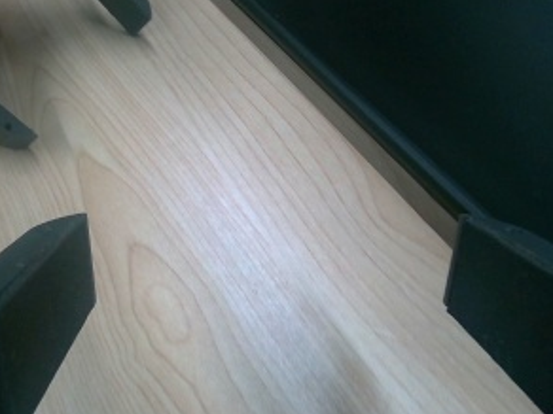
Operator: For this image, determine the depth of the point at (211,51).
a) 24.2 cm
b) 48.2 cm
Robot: a)
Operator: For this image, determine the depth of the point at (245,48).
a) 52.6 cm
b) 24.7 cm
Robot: b)
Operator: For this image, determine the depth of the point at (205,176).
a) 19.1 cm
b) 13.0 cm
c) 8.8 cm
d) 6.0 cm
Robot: a)
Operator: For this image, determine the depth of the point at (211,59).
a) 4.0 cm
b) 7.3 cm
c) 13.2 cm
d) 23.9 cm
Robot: d)
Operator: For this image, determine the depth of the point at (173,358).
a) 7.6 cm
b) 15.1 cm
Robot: b)
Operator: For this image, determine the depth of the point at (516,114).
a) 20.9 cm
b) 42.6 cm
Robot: a)
